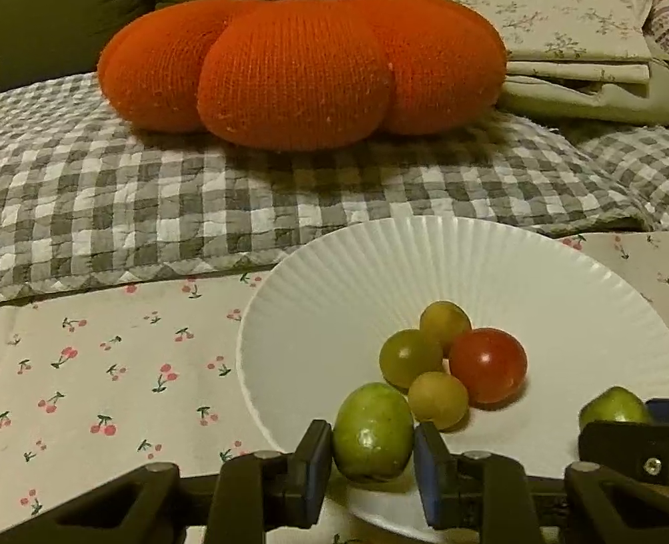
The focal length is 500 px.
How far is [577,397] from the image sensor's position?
8.46 inches

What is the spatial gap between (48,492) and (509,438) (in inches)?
8.49

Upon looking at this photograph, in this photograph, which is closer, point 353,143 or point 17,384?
point 17,384

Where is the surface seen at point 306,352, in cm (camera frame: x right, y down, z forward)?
(-1.3, 3.6, 22.6)

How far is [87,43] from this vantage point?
680mm

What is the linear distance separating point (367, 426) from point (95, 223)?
0.819 ft

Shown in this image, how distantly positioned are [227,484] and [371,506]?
0.075 metres

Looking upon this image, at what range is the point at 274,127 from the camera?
30.6cm

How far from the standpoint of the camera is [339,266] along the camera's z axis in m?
0.272

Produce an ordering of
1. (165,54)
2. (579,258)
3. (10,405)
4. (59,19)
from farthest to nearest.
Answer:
1. (59,19)
2. (165,54)
3. (579,258)
4. (10,405)

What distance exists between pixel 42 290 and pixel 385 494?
0.260 m

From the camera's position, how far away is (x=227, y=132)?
0.310m

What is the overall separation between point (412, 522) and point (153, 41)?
338mm

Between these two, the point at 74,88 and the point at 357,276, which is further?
the point at 74,88

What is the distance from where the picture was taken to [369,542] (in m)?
0.170

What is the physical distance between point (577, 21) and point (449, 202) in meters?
0.369

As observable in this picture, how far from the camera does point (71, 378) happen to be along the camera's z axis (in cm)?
24.5

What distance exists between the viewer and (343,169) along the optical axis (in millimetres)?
349

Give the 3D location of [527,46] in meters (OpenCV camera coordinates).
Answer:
(0.215, -0.264, 0.499)

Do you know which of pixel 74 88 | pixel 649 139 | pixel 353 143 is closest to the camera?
pixel 353 143

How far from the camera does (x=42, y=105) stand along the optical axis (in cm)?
54.0

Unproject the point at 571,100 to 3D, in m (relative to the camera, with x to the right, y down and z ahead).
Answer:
(0.258, -0.196, 0.485)

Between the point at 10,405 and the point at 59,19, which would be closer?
the point at 10,405
